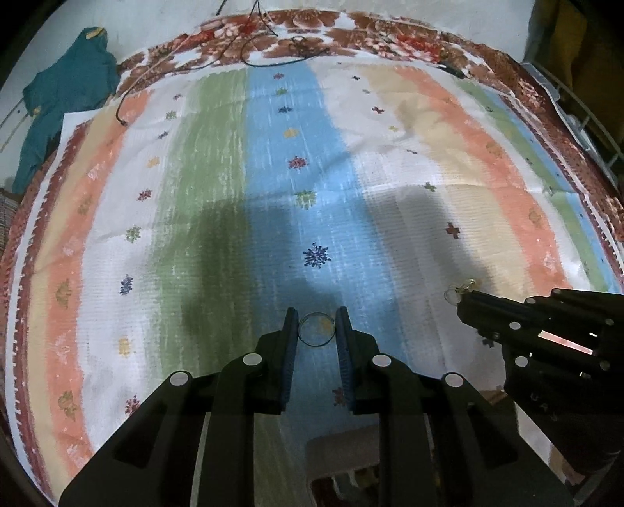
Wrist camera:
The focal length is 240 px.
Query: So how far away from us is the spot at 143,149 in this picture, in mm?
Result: 260 mm
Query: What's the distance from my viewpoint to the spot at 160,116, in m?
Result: 0.293 m
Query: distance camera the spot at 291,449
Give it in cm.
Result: 13.8 cm
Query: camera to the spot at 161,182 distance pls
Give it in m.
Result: 0.235 m
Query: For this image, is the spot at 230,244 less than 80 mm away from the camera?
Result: no
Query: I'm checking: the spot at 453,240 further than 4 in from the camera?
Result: yes
